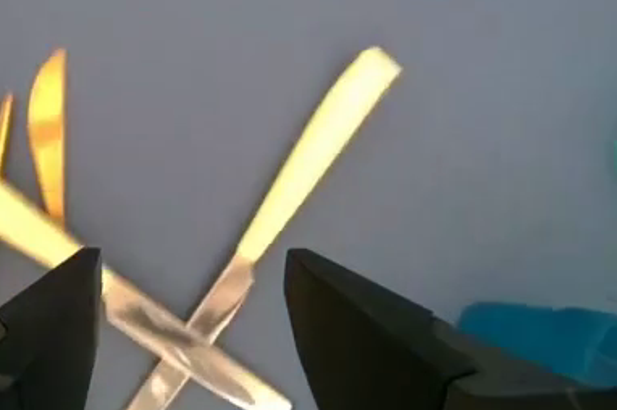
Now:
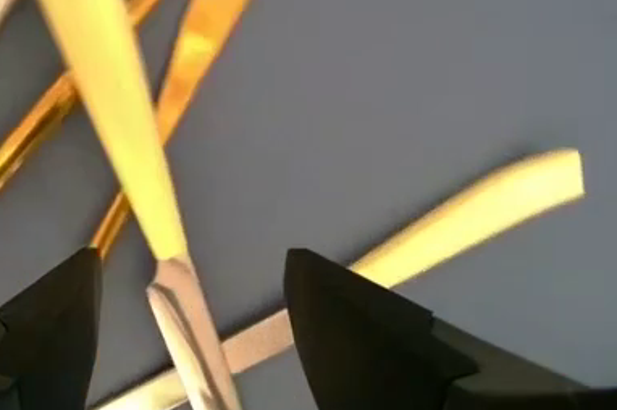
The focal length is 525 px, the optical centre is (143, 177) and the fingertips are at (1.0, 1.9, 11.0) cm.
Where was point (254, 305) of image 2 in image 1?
[196, 287]
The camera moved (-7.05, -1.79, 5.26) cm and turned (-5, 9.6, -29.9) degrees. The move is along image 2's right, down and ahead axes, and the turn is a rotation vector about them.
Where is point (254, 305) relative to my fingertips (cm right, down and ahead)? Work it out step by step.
In image 1: (196, 287)
Lens distortion: small
Without the rotation = (196, 287) rotated by (5, -9.6, 29.9) degrees = (62, 231)
Disparity in x = 62 - 254 = -192 px
Pixels from centre = 62 - 143 = -81 px
Depth = (focal length * move right - pixels from centre * move ahead) / disparity = (525 * (-7.05) - (-81) * 5.26) / (-192) = (-3701.25 - (-426.06)) / (-192) = -3275.19 / (-192) = 17.1 cm
Right of the camera = (x - centre x) * depth / focal length = (254 - 143) * 17.1 / 525 = 3.6 cm
Down from the camera = (y - centre y) * depth / focal length = (305 - 177) * 17.1 / 525 = 4.2 cm
From the fingertips = (right, down, depth) - fingertips = (3.6, 4.2, 17.1) - (1.0, 1.9, 11.0) = (2.6, 2.3, 6.1) cm
Between the fingers? no
